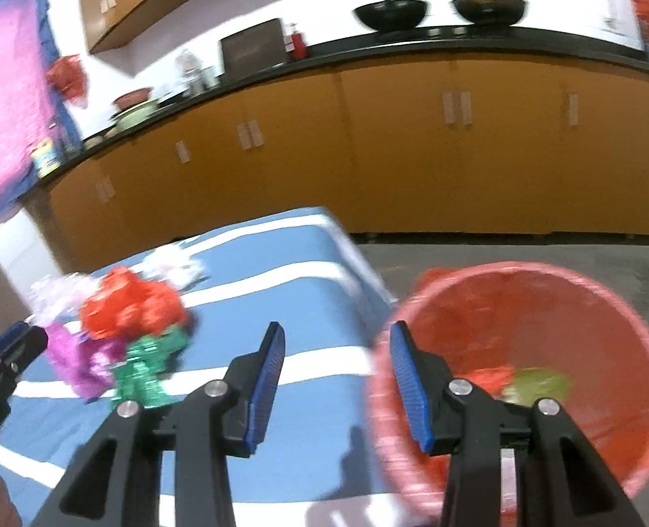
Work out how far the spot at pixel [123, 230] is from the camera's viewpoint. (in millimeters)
1334
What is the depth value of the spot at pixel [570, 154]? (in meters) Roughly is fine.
0.74
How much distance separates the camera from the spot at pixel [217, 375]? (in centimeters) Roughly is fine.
26
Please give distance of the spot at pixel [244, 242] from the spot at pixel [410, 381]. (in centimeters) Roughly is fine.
40
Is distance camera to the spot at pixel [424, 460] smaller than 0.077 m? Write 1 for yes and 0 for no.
0
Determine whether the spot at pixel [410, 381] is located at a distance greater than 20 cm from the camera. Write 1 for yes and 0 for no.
0
